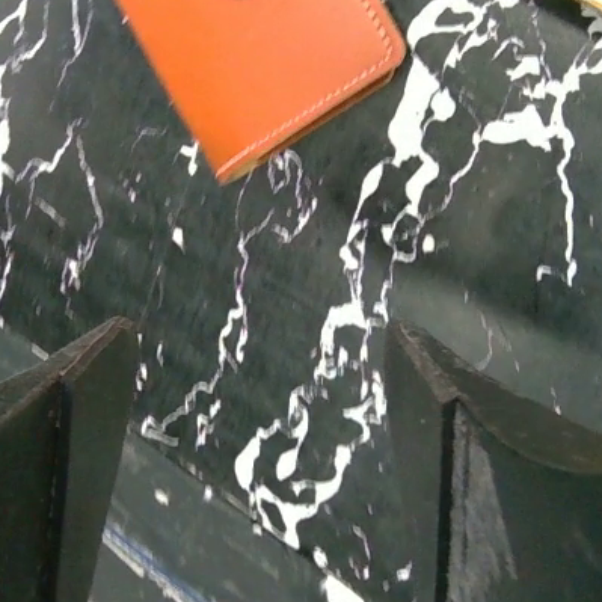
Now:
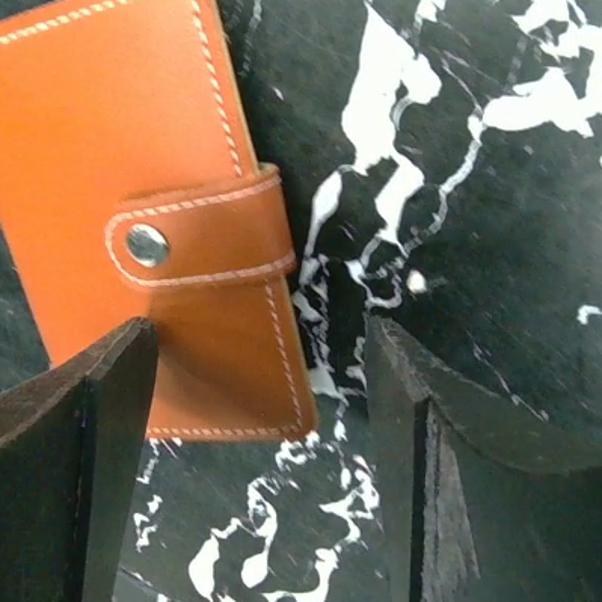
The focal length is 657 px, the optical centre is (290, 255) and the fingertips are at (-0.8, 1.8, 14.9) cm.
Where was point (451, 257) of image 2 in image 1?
[453, 227]
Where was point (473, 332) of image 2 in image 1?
[464, 282]
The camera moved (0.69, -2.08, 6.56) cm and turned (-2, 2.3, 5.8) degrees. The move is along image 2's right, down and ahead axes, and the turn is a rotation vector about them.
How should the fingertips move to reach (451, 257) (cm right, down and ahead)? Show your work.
Match in image 1: (453, 227)
Lens distortion: small
With the camera's turn undone = (453, 227) rotated by (2, -2.3, -5.8) degrees = (421, 189)
Parallax in y = 189 - 257 = -68 px
Pixels from centre = 189 - 255 = -66 px
Depth = (focal length * move down - pixels from centre * move ahead) / parallax = (657 * (-2.08) - (-66) * 6.56) / (-68) = (-1366.56 - (-432.96)) / (-68) = -933.6 / (-68) = 13.7 cm
Right of the camera = (x - centre x) * depth / focal length = (451 - 290) * 13.7 / 657 = 3.4 cm
Down from the camera = (y - centre y) * depth / focal length = (257 - 255) * 13.7 / 657 = 0.0 cm
From the fingertips = (right, down, depth) - fingertips = (3.4, 0.0, 13.7) - (-0.8, 1.8, 14.9) = (4.2, -1.8, -1.2) cm
Between the fingers? no
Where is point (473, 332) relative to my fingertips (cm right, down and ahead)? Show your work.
Match in image 1: (464, 282)
Lens distortion: small
With the camera's turn undone = (464, 282) rotated by (2, -2.3, -5.8) degrees = (437, 243)
Parallax in y = 243 - 332 = -89 px
Pixels from centre = 243 - 255 = -12 px
Depth = (focal length * move down - pixels from centre * move ahead) / parallax = (657 * (-2.08) - (-12) * 6.56) / (-89) = (-1366.56 - (-78.72)) / (-89) = -1287.84 / (-89) = 14.5 cm
Right of the camera = (x - centre x) * depth / focal length = (473 - 290) * 14.5 / 657 = 4.0 cm
Down from the camera = (y - centre y) * depth / focal length = (332 - 255) * 14.5 / 657 = 1.7 cm
From the fingertips = (right, down, depth) - fingertips = (4.0, 1.7, 14.5) - (-0.8, 1.8, 14.9) = (4.8, -0.1, -0.4) cm
Between the fingers? maybe
